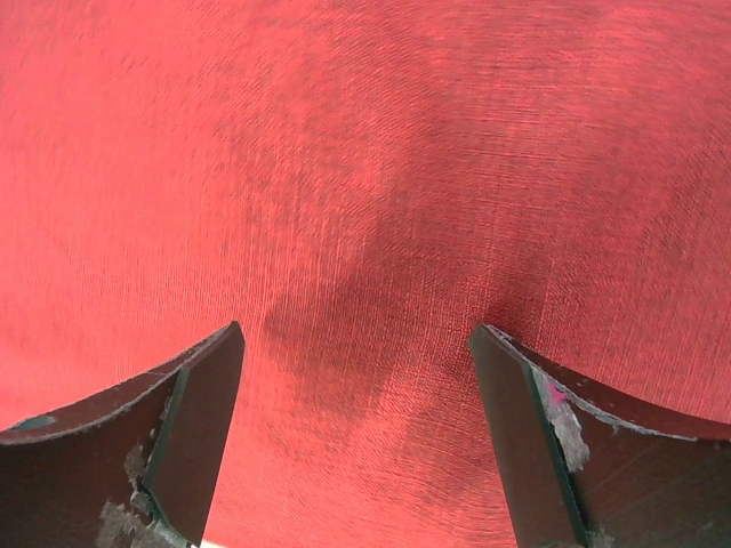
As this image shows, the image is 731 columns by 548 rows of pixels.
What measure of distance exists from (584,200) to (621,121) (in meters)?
0.025

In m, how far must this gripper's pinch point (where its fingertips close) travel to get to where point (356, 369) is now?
0.020

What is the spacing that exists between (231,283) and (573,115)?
129 millimetres

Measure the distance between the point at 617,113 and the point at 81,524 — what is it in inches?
6.34

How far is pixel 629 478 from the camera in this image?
0.064m

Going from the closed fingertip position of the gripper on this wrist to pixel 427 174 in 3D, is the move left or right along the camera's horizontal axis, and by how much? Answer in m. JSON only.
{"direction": "right", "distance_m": 0.023}

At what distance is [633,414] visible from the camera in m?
0.076

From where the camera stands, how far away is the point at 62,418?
0.078 m

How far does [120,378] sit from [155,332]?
1.11 inches

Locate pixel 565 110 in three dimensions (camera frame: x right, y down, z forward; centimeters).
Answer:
(6.2, -5.1, 13.6)

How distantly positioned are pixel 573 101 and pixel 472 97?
0.030 metres

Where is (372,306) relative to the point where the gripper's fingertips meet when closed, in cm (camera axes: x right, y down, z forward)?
(0.5, -1.0, 0.9)

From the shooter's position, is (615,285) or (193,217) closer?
(615,285)

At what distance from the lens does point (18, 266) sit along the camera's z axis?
18.5 centimetres

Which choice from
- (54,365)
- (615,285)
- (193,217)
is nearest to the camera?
(615,285)

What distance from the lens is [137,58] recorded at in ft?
0.521

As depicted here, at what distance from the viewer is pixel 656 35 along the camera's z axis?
0.416 ft

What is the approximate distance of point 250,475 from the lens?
0.180 meters

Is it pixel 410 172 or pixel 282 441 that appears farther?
pixel 282 441

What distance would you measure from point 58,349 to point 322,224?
5.10 inches

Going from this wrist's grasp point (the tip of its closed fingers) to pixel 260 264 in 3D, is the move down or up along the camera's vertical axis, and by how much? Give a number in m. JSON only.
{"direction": "up", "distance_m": 0.025}

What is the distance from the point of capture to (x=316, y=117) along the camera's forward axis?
151 millimetres

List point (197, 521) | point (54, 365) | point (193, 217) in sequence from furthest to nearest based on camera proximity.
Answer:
point (54, 365)
point (193, 217)
point (197, 521)

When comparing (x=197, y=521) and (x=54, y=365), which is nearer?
(x=197, y=521)

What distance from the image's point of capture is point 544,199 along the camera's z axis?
141mm

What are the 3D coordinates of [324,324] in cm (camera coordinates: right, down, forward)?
(-1.4, 1.8, 16.3)

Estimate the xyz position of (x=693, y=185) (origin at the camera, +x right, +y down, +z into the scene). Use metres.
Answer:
(0.099, -0.027, 0.132)
